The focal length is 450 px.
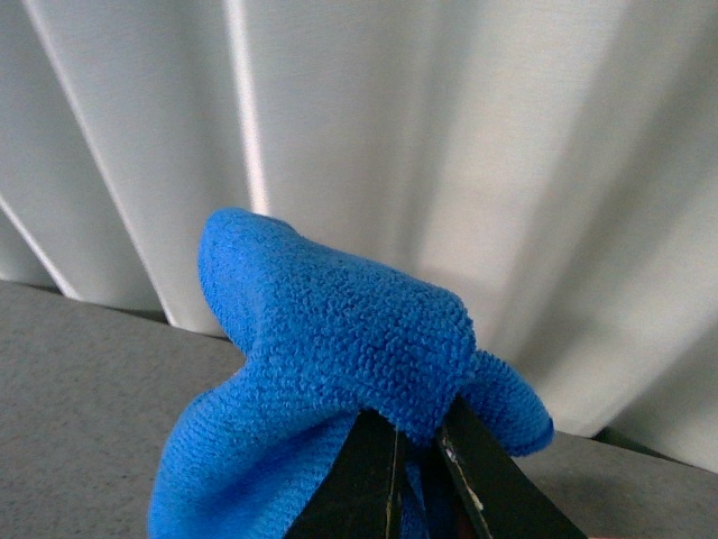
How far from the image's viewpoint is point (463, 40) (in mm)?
263

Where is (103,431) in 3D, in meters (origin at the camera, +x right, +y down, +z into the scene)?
(-0.282, 0.173, 0.488)

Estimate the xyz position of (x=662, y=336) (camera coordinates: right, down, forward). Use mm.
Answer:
(240, 48, 351)

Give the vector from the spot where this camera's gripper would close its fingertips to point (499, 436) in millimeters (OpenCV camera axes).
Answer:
(23, 13, -2)

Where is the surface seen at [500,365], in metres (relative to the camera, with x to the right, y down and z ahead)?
(0.030, 0.019, 0.096)

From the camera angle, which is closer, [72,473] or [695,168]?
[695,168]

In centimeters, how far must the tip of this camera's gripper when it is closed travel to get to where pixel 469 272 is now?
28.3

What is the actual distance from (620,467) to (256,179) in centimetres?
48.7

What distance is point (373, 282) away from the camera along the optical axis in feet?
0.307

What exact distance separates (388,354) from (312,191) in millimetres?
286

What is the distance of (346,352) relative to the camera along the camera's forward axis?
0.265 feet

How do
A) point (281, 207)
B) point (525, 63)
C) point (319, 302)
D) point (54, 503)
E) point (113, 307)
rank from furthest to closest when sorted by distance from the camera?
point (113, 307) → point (54, 503) → point (281, 207) → point (525, 63) → point (319, 302)

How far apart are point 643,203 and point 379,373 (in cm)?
32.2

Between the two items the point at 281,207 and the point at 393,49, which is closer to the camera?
the point at 393,49

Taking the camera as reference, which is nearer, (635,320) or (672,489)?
(635,320)

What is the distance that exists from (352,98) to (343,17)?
0.166 ft

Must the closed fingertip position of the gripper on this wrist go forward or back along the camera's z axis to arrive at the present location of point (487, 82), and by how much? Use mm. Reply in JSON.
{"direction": "forward", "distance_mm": 168}

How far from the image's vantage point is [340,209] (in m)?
0.372

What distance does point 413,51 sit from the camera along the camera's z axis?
27.9 centimetres

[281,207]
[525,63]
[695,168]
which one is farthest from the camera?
[281,207]

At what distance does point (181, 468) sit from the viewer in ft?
0.350

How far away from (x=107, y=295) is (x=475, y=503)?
64.7 cm

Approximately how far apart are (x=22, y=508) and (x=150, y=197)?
0.329 meters

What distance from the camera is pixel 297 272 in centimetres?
9.9

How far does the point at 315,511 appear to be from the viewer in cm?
5.9

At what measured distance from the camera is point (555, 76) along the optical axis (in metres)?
0.254

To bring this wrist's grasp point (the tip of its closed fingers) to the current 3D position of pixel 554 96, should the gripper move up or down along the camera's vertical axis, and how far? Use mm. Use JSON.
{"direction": "up", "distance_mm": 128}
